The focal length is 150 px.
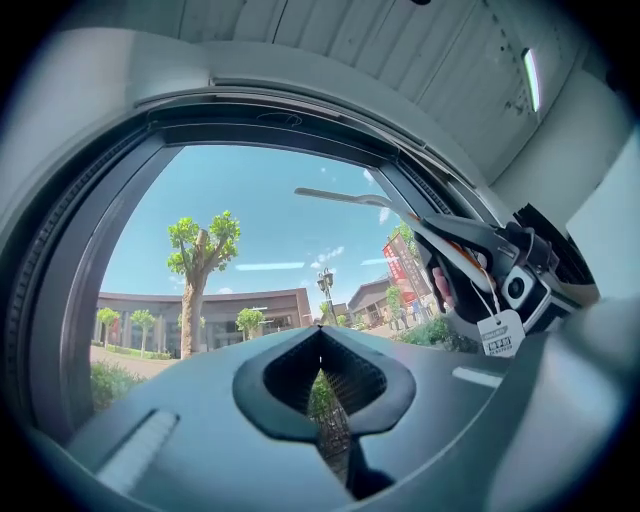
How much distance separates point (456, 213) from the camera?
316mm

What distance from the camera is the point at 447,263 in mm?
122

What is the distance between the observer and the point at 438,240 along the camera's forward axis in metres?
0.129

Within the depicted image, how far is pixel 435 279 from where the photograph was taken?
0.133 m

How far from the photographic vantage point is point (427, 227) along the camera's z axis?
5.53 inches

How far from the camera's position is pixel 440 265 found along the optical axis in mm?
130

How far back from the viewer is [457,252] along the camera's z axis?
0.369 feet

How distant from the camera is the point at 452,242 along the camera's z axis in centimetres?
12.1

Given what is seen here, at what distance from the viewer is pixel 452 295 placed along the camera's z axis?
0.108 m
